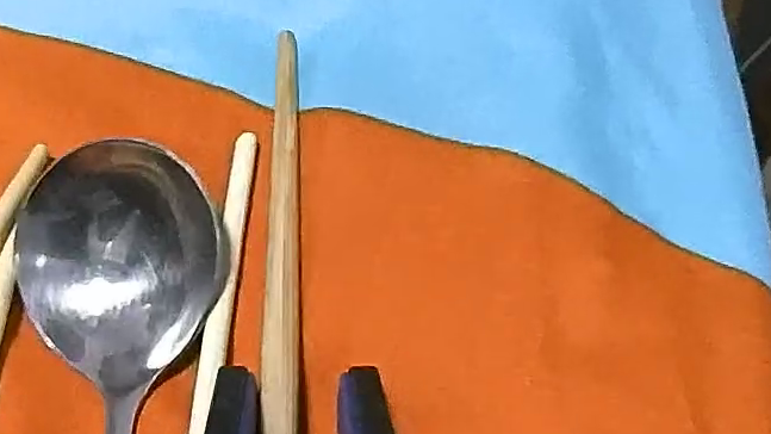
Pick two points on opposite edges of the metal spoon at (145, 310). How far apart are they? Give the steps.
Physical size ≈ 3.4 cm
Edge pixels: (49, 346), (222, 283)
Size in the image = √((222 - 49)² + (346 - 283)²) = 184 px
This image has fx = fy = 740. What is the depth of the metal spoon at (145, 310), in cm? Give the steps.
Depth = focal length × physical size / size in the image = 740 × 3.4 / 184 = 13.7 cm
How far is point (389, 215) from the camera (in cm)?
13.9
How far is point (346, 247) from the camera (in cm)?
13.7
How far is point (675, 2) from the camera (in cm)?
18.0
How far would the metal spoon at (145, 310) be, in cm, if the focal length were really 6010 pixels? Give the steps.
Depth = focal length × physical size / size in the image = 6010 × 3.4 / 184 = 111.1 cm
